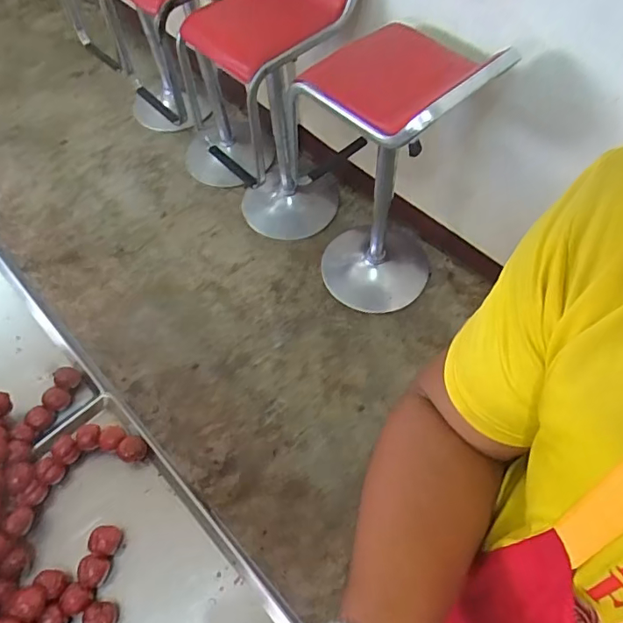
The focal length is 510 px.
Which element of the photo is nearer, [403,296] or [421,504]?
[421,504]

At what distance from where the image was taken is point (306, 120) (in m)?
2.020

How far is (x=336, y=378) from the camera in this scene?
5.321ft

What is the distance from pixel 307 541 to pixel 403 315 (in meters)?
0.771

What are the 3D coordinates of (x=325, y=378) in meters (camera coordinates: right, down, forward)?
(0.045, 0.210, 1.620)

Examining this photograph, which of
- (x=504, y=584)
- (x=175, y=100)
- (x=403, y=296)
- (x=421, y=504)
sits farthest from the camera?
(x=175, y=100)

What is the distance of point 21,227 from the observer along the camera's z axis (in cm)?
186.6

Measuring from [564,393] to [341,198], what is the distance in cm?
175.8

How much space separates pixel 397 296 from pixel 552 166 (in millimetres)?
626

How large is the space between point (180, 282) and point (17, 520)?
1153 millimetres

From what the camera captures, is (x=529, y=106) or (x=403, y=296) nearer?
(x=529, y=106)

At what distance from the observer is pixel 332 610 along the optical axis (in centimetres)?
126.6

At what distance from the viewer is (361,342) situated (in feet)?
5.543

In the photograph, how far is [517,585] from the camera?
0.332 meters

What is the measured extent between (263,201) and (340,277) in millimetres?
424

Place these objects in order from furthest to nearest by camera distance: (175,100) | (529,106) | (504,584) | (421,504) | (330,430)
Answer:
(175,100) > (330,430) > (529,106) > (421,504) > (504,584)

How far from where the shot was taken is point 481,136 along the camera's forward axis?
1.541m

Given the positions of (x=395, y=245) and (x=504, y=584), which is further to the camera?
(x=395, y=245)

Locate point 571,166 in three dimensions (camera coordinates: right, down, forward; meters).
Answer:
(0.706, -0.392, 1.383)

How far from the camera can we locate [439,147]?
1629 millimetres

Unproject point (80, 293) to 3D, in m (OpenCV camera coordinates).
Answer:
(-0.812, -0.062, 1.806)

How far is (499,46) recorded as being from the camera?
126.6cm

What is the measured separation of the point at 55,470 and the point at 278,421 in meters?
0.886
